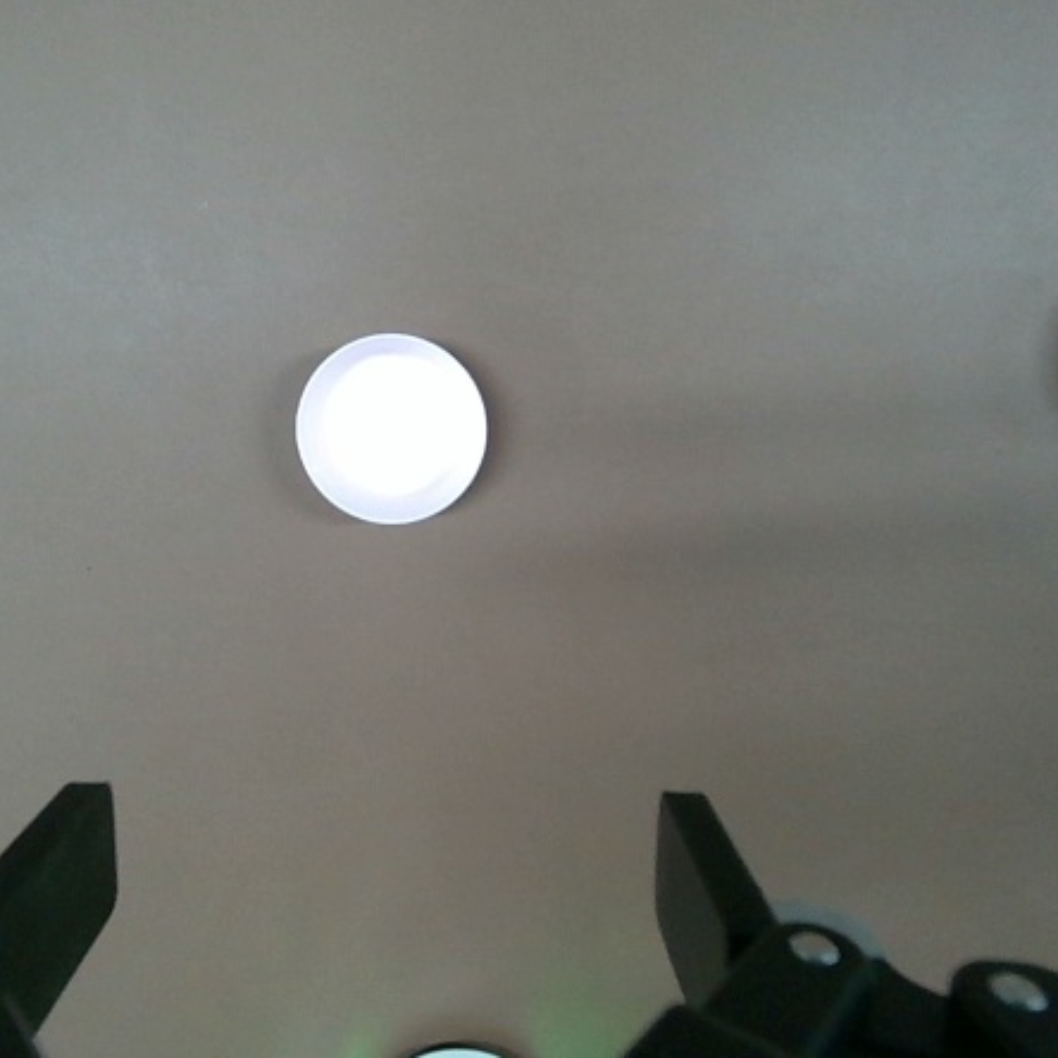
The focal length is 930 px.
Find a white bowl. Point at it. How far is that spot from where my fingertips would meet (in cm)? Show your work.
Where the fingertips would meet: at (387, 845), depth ≈ 16.4 cm
White bowl: at (394, 413), depth ≈ 61.4 cm
Forward = object depth - fingertip depth = 61.4 - 16.4 = 45.0 cm
Right of the fingertips ≈ -2.4 cm
Down from the fingertips ≈ -11.7 cm
Distance = sqrt(forward^2 + right^2 + down^2) = sqrt(45.0^2 + (-2.4)^2 + (-11.7)^2) = 46.6 cm
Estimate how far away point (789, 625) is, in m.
0.648
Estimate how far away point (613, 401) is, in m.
0.621
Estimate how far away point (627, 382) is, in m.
0.619
